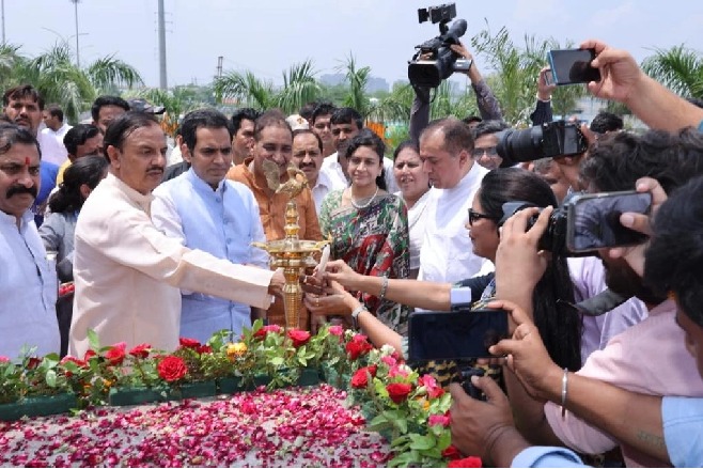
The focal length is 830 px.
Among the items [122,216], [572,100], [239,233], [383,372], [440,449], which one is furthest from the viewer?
[572,100]

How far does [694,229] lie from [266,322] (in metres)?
3.23

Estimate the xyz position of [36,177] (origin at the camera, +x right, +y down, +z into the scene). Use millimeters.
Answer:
(-1339, -241, 3520)

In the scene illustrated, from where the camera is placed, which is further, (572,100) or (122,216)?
(572,100)

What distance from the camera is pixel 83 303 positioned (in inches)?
131

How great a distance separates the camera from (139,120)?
3.50 metres

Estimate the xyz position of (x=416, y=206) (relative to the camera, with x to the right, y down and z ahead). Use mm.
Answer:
(384, -165, 4910)

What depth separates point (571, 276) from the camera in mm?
2389

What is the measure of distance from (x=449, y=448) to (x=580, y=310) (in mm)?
490

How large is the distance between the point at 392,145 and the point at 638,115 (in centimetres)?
1195

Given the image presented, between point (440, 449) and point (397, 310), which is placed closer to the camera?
point (440, 449)

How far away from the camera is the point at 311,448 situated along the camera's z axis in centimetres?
219

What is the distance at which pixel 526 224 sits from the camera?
1980mm

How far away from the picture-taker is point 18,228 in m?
3.48

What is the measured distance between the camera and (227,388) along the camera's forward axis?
274 cm

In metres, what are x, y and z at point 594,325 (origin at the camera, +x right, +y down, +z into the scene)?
(0.67, 0.25, 2.27)

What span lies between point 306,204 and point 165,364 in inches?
84.1

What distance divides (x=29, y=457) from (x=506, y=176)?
1549mm

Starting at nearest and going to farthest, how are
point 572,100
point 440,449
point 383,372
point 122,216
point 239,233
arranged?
point 440,449 → point 383,372 → point 122,216 → point 239,233 → point 572,100

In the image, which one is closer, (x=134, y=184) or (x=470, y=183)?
(x=134, y=184)

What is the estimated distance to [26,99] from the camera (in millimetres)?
7090

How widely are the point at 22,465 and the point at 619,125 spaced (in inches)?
173

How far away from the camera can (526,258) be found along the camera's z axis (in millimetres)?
1938
